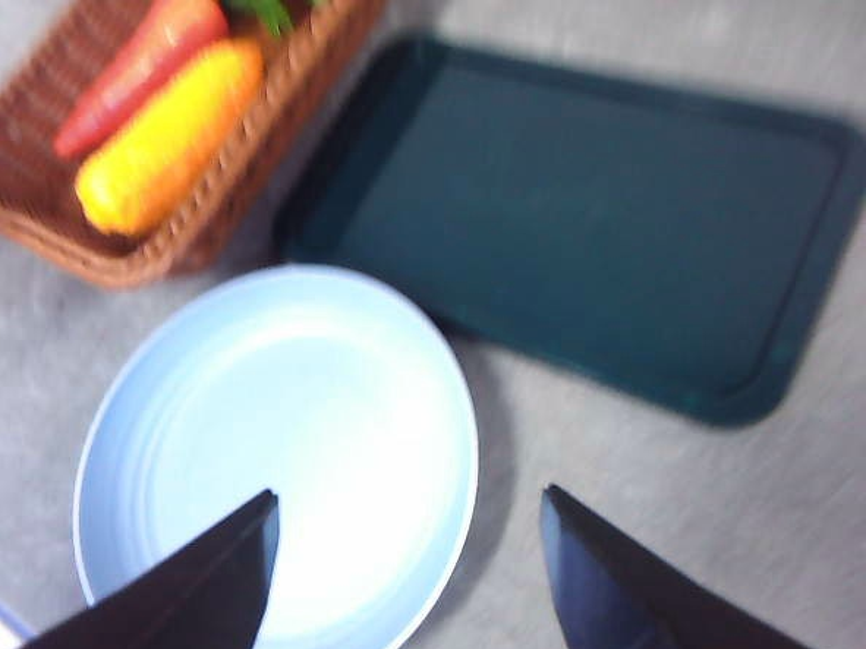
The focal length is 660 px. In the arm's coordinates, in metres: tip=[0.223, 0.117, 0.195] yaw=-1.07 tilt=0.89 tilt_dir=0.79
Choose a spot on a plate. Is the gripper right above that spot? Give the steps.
Plate: pixel (304, 384)
Going straight down, the gripper lands at: (546, 604)
Gap right in the picture ≈ -0.113 m
Gap up in the picture ≈ 0.108 m
Picture right, in the arm's axes = (cos(yaw), sin(yaw)) = (cos(-1.07), sin(-1.07)) = (0.480, -0.877)
Picture up, in the arm's axes = (-sin(yaw), cos(yaw)) = (0.877, 0.480)
Move = gap right × picture right + gap up × picture up = -0.113 × (0.480, -0.877) + 0.108 × (0.877, 0.480) = (0.040, 0.151) m
Target = tip + move = (0.223, 0.117) + (0.040, 0.151) = (0.263, 0.268) m
Distance to move = √(0.040² + 0.151²) = 0.156 m
Lined up (within 0.02 m)? 0.156 ≥ 0.02, so no
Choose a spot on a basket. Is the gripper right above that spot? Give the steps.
Basket: pixel (5, 179)
Going straight down, the gripper lands at: (546, 604)
Gap right in the picture ≈ -0.299 m
Gap up in the picture ≈ 0.243 m
Picture right, in the arm's axes = (cos(yaw), sin(yaw)) = (cos(-1.07), sin(-1.07)) = (0.480, -0.877)
Picture up, in the arm's axes = (-sin(yaw), cos(yaw)) = (0.877, 0.480)
Move = gap right × picture right + gap up × picture up = -0.299 × (0.480, -0.877) + 0.243 × (0.877, 0.480) = (0.070, 0.379) m
Target = tip + move = (0.223, 0.117) + (0.070, 0.379) = (0.293, 0.496) m
Distance to move = √(0.070² + 0.379²) = 0.385 m
Lined up (within 0.02 m)? 0.385 ≥ 0.02, so no
